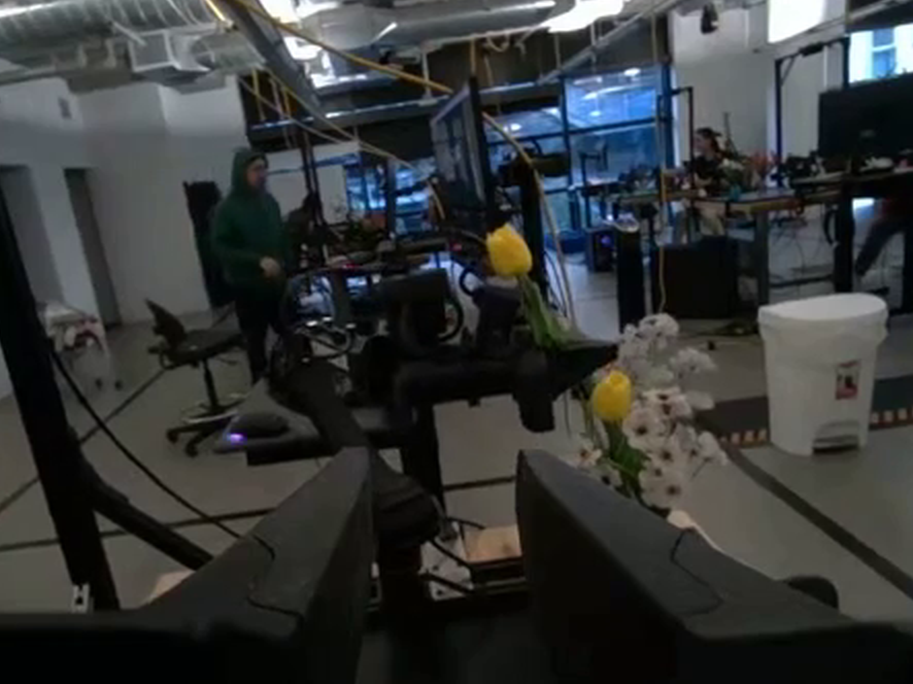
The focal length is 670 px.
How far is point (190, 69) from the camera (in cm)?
552.2
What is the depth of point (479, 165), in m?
1.233
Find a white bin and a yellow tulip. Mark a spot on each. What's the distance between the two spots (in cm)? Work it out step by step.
White bin: at (825, 330), depth ~ 257.6 cm
Yellow tulip: at (611, 400), depth ~ 55.7 cm
Difference across the image ~ 153.0 cm
Depth difference = 257.6 - 55.7 = 201.9 cm
Straight-line distance = sqrt(difference across the image**2 + depth difference**2) = sqrt(153.0**2 + 201.9**2) = 253.3 cm
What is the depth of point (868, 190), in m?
4.056
